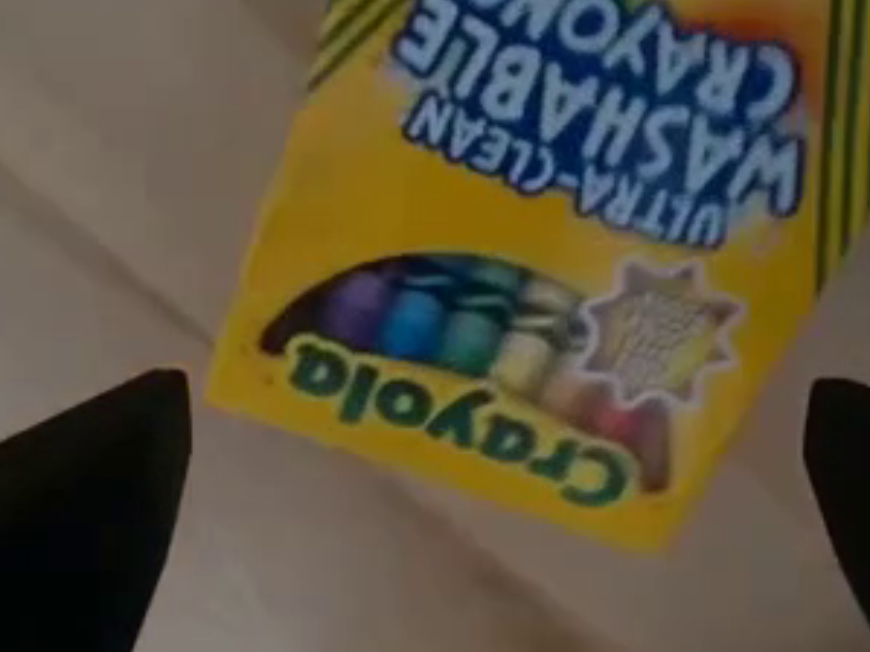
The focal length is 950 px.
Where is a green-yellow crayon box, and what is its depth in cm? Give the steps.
Pixel: (627, 141)
Edges: (323, 21), (865, 225)
Size in the image = √((865 - 323)² + (225 - 21)²) = 579 px
Actual size ≈ 7.1 cm
Depth = focal length × actual size / size in the image = 950 × 7.1 / 579 = 11.6 cm
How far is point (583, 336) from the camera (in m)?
0.123
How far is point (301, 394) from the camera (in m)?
0.127
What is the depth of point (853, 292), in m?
0.145
